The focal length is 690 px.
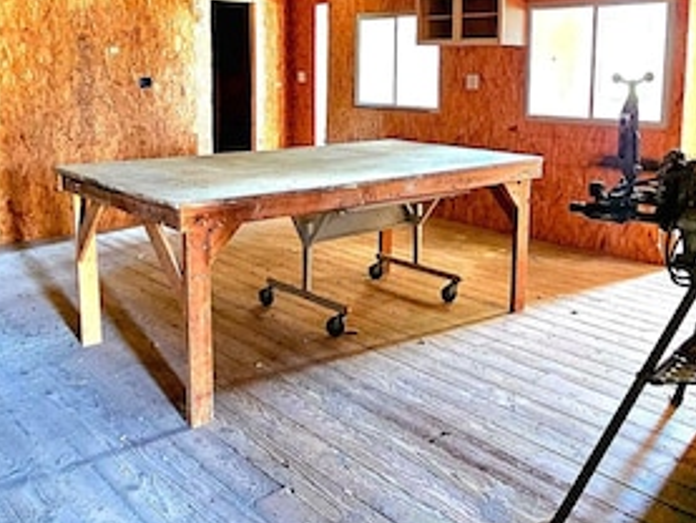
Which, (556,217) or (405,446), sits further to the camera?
(556,217)

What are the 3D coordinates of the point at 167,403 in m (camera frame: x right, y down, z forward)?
(-0.70, 0.56, 3.05)

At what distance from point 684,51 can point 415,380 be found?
10.2ft

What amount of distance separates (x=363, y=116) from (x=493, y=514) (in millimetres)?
5631

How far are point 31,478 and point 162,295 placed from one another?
192cm

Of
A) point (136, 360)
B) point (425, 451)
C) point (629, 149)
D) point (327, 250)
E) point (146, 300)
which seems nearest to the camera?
point (629, 149)

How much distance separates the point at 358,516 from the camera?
87.8 inches

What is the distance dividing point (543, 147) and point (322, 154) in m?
2.27

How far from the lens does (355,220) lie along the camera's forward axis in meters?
3.94

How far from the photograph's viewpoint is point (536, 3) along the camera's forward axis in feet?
17.4

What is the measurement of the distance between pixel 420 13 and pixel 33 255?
3.69 metres

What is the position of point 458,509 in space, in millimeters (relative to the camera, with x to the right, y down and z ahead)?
(369, 766, 2234)

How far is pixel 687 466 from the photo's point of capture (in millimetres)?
2364

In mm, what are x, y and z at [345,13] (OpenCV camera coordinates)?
(9, -2668, 7186)

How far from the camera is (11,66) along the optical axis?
5.45 meters

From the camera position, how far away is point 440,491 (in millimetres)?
2329

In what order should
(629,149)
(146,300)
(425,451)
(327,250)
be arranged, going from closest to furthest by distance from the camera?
(629,149) → (425,451) → (146,300) → (327,250)

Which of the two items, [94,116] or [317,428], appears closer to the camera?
[317,428]

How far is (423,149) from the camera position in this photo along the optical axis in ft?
14.3

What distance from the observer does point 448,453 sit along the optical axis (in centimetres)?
254

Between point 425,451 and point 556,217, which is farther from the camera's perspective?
point 556,217

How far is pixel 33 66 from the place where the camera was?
18.2ft

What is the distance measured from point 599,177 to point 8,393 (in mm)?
4047
